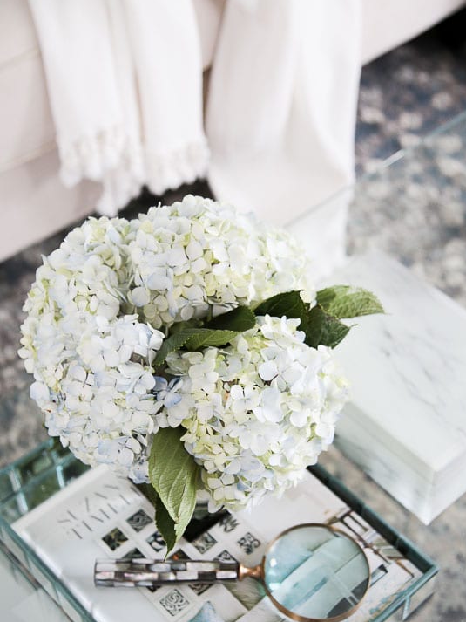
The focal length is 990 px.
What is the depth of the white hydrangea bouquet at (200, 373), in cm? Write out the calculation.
Edge pixels: (72, 230), (312, 465)
Physical size ≈ 26.5 cm
Size in pixels = √((312 − 72)² + (465 − 230)²) = 336 px
Distance = focal length × physical size ÷ size in pixels = 990 × 26.5 ÷ 336 = 78.1 cm
